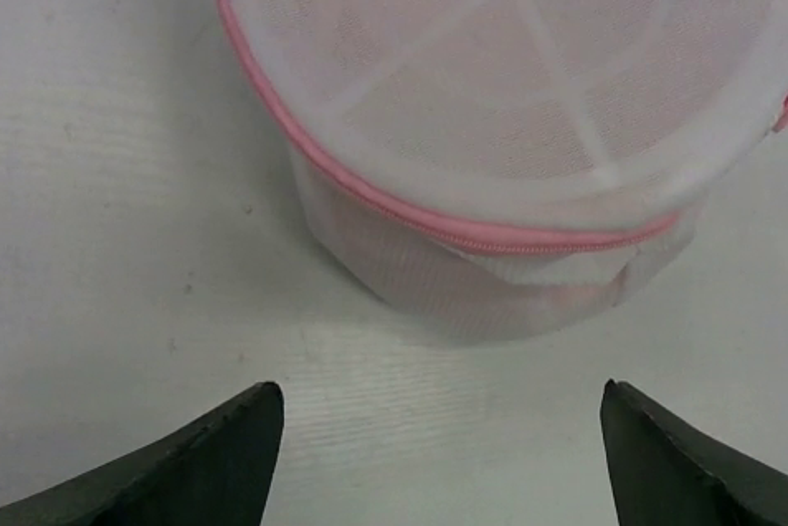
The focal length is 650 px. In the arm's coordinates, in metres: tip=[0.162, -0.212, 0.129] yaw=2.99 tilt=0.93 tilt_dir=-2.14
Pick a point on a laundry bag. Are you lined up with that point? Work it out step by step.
Laundry bag: at (512, 81)
Where the gripper would land if it went straight down: (313, 347)
Error right in the image ≈ 0.018 m
Error up in the image ≈ 0.077 m
Image right, in the arm's axes = (cos(yaw), sin(yaw)) = (cos(2.99), sin(2.99)) = (-0.989, 0.151)
Image up, in the arm's axes = (-sin(yaw), cos(yaw)) = (-0.151, -0.989)
Move = error right × image right + error up × image up = 0.018 × (-0.989, 0.151) + 0.077 × (-0.151, -0.989) = (-0.029, -0.073) m
Target = tip + move = (0.162, -0.212) + (-0.029, -0.073) = (0.133, -0.285) m
Distance to move = √((-0.029)² + (-0.073)²) = 0.079 m
Lined up (within 0.02 m)? 0.079 ≥ 0.02, so no
